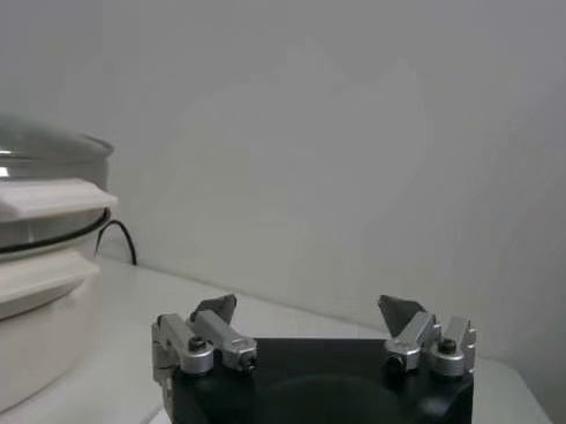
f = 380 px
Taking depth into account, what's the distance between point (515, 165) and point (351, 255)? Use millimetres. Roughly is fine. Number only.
252
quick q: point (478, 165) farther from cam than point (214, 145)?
no
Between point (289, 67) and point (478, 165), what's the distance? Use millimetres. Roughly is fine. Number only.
294
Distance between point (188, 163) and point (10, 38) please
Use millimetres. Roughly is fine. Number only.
390
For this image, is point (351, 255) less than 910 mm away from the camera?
yes
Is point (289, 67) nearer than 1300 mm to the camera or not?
yes
